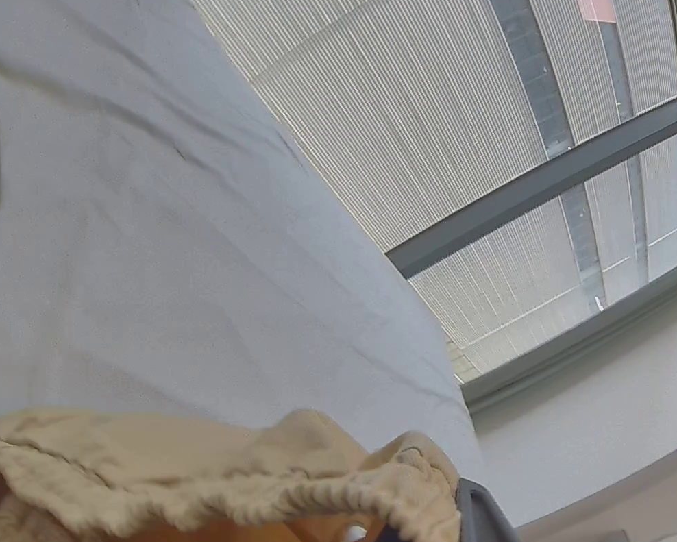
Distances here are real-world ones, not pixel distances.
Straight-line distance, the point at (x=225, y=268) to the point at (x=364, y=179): 97 centimetres.
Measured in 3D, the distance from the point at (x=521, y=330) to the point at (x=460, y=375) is 46 centimetres.
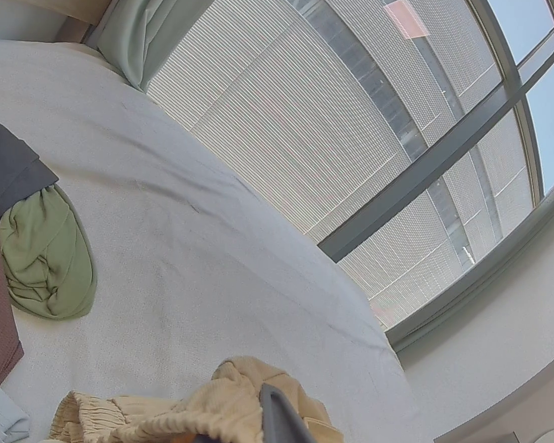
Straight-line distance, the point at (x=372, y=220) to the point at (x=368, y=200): 14 centimetres.
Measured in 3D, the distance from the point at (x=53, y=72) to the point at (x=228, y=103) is 77 centimetres.
